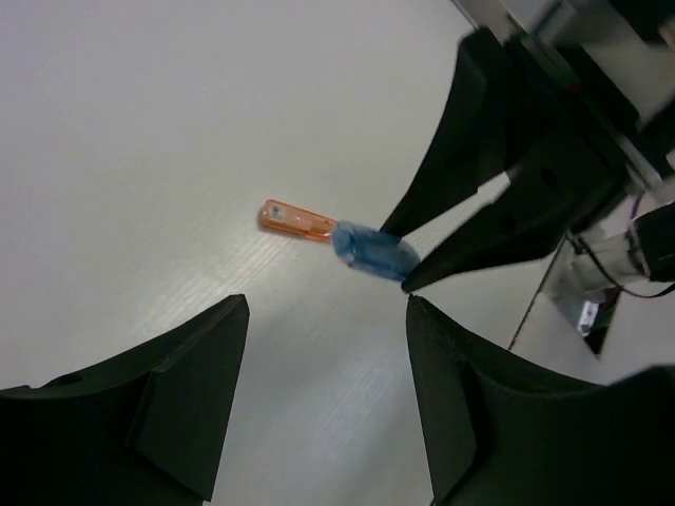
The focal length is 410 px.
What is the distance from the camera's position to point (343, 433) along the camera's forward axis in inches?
14.15

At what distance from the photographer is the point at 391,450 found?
1.232ft

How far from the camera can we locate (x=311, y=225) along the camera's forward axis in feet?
1.311

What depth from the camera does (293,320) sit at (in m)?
0.372

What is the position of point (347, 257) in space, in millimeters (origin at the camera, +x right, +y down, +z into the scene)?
(3, 2, 184)

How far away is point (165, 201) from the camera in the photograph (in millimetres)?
353

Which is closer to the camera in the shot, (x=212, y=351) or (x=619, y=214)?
(x=212, y=351)

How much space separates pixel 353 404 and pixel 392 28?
0.498 meters

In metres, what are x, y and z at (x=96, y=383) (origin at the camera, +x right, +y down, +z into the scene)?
(-0.043, 0.023, 0.071)

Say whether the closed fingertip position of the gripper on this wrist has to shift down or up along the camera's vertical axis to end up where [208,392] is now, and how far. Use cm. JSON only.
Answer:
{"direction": "down", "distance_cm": 1.8}

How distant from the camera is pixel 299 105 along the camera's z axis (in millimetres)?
454

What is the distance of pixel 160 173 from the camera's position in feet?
1.176

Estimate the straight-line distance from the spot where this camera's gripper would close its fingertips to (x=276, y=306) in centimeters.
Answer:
22.7

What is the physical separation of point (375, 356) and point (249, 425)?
0.439 ft

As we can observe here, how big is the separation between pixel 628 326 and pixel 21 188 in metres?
0.741

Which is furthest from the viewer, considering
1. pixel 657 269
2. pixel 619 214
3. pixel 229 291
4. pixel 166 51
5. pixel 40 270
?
pixel 619 214

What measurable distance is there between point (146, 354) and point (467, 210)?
1.607ft

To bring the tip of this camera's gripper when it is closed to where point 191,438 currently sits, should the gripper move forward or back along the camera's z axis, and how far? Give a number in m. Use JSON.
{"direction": "back", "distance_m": 0.052}

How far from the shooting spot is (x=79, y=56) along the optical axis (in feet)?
1.174

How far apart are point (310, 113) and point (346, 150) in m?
0.056

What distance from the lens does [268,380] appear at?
1.131ft

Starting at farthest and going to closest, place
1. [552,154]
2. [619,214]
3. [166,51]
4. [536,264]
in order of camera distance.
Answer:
[619,214]
[536,264]
[166,51]
[552,154]

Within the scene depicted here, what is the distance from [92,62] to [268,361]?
305 mm

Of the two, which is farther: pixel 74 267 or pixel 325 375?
pixel 325 375

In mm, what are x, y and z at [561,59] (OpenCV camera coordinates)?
(73, -64, 136)

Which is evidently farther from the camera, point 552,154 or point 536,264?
point 536,264

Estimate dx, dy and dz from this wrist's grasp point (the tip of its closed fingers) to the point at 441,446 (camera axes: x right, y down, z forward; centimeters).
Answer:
(3.1, 2.8, -5.0)
